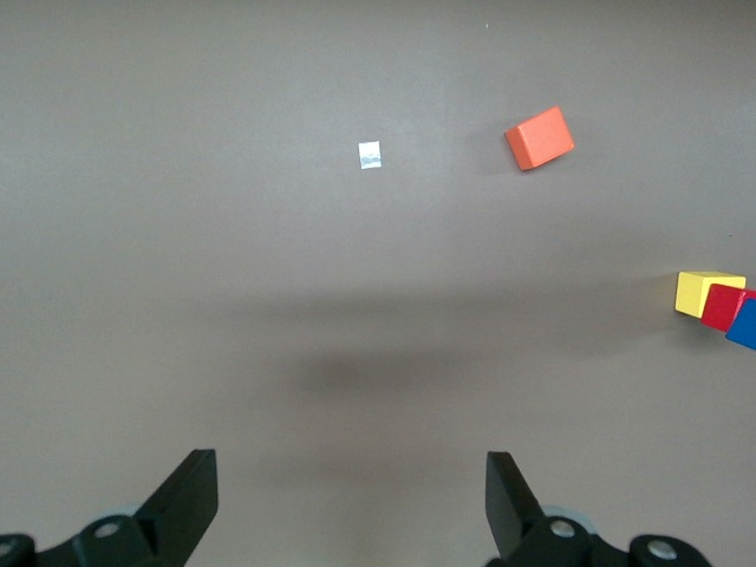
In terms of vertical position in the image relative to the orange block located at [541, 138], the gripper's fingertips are further down.
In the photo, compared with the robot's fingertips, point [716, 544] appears lower.
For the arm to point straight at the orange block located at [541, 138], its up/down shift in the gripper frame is 0.19 meters up.
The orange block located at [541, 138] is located 0.44 meters from the end effector's fingertips.
